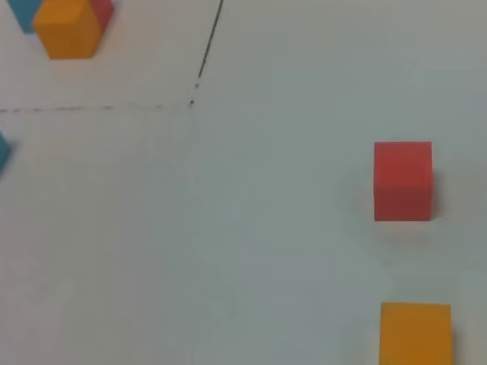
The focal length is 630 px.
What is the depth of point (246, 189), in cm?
47.5
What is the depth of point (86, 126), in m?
0.529
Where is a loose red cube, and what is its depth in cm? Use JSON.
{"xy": [403, 179], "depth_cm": 41.7}
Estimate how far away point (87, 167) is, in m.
0.499
